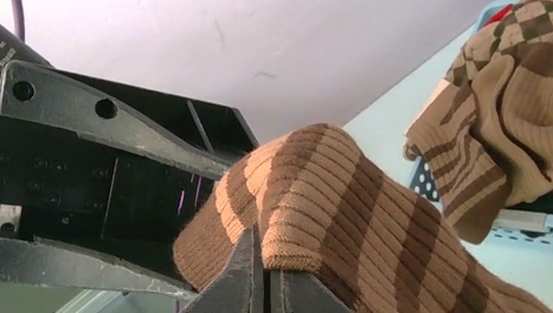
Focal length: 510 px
At what distance from the camera does pixel (84, 285) appear? I need it in millimetres. Number only.

203

Okay, pixel (56, 155) versus pixel (317, 139): which one's closer to the camera?

pixel (317, 139)

Based on this photo, what's the distance between pixel (167, 255) and pixel (317, 139)? I need it in millimetres. Number only.

95

Please give distance of pixel (259, 170) from pixel (56, 155). I need it in millimetres. Number only.

111

Camera distance of pixel (251, 308)? I need it in millimetres. Number only.

87

Measure how far pixel (251, 308) and pixel (84, 285) are from each other. I need it in millimetres. Number only.

140

How far does pixel (259, 170) lie from the point of view of this shot? I need it in millimetres. Number only.

147

